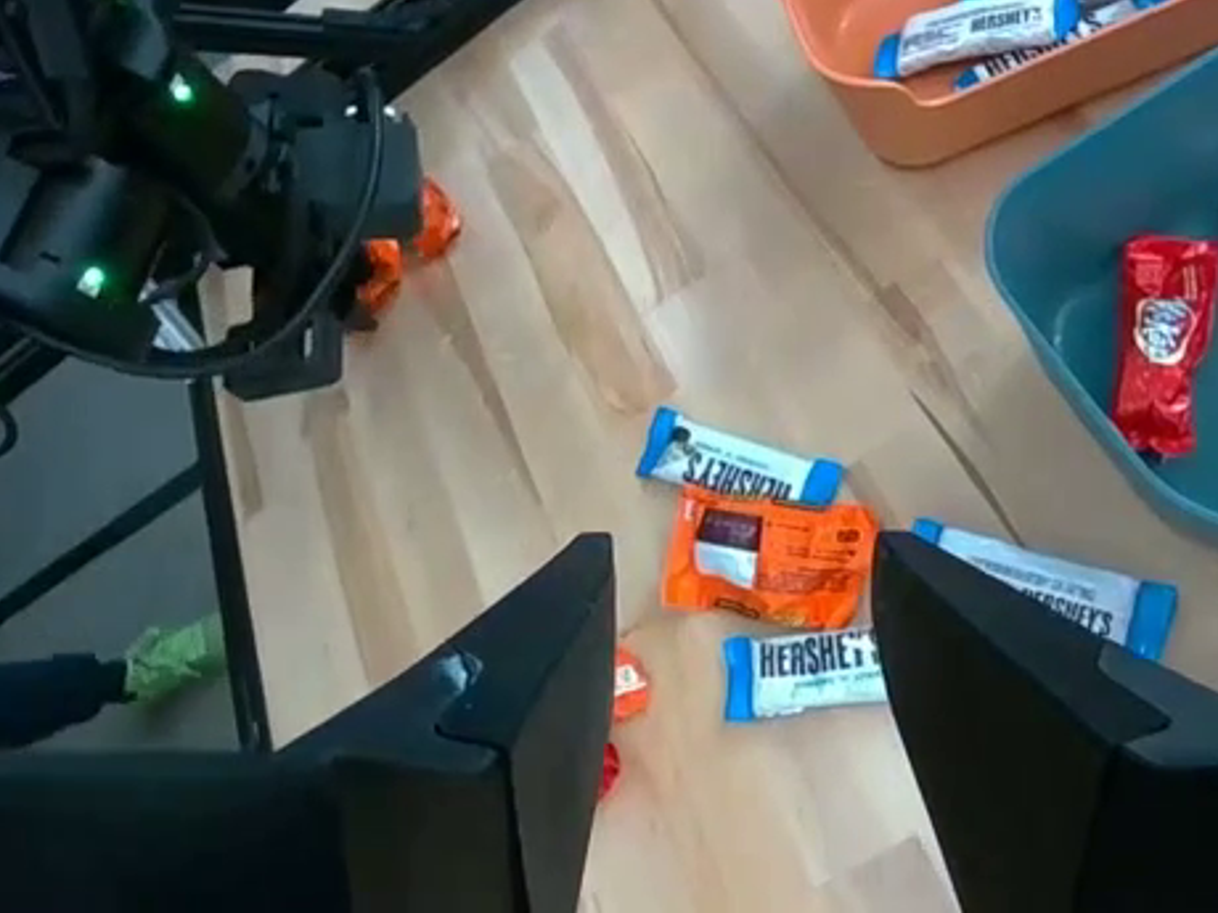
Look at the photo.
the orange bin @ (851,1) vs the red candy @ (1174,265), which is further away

orange bin

